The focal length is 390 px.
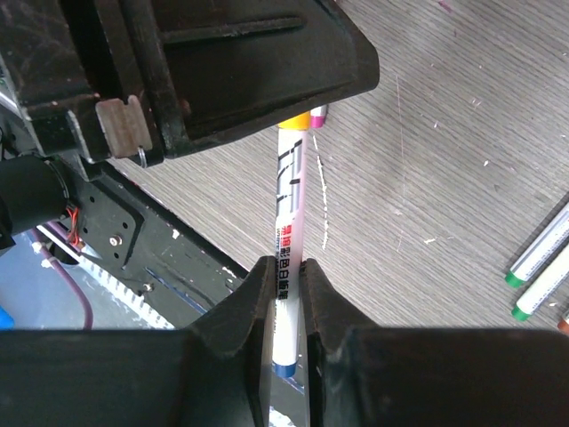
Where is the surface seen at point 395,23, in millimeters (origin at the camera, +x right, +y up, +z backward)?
(59, 101, -202)

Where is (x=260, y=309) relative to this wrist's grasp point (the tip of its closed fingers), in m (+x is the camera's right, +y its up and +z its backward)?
(-0.007, -0.003, 0.057)

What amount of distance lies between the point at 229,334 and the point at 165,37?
6.2 cm

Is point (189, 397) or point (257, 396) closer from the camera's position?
point (189, 397)

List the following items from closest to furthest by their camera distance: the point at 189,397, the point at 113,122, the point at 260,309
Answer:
the point at 189,397
the point at 113,122
the point at 260,309

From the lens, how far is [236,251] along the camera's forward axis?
1.023 feet

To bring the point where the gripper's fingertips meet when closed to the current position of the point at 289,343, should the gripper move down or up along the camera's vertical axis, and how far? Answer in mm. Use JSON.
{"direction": "down", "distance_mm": 31}

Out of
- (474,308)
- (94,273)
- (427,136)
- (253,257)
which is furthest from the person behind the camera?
(94,273)

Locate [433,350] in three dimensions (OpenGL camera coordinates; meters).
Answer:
(0.013, -0.012, -0.033)

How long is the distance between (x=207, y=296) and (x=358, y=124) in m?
0.21

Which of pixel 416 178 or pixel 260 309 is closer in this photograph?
pixel 260 309

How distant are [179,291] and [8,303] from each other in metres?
0.31

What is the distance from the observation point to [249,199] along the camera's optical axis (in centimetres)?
28.7

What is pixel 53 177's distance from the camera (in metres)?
0.34

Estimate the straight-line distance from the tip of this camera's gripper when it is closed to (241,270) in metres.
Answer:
0.18

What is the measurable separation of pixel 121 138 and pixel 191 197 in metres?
0.25

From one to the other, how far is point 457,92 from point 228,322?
0.594 feet

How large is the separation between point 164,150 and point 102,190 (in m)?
0.29

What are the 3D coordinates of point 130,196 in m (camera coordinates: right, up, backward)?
(-0.134, 0.015, -0.337)

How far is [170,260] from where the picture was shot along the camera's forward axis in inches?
13.71

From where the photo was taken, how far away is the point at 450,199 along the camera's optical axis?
22.4 cm

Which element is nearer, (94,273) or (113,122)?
(113,122)

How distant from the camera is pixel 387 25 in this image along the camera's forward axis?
0.20 meters

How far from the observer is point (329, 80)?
0.390 feet

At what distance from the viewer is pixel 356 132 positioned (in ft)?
0.77

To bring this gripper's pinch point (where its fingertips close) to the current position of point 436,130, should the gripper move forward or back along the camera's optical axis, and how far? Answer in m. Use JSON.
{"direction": "forward", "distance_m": 0.064}

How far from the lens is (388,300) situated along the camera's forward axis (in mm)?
268
